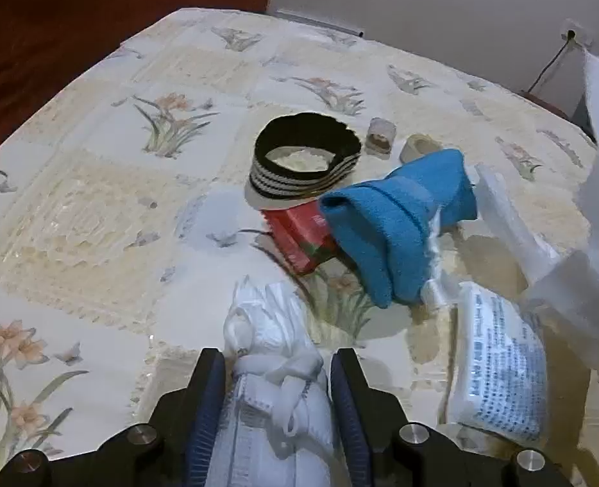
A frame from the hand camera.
[request] What's the depth of the spot at (x=367, y=265) in this frame, in cm?
[reply] 17.2 cm
[request] How far from the camera would you say the spot at (x=425, y=77) is, in cm?
[reply] 43.0 cm
[request] Would you say the spot at (x=197, y=478) or the spot at (x=270, y=201) is farther from the camera?
[reply] the spot at (x=270, y=201)
[request] distance camera the spot at (x=469, y=211)
Answer in cm.
[reply] 21.7 cm
[request] Given the spot at (x=209, y=29) and the spot at (x=217, y=479), return the one farther from the camera.
[reply] the spot at (x=209, y=29)
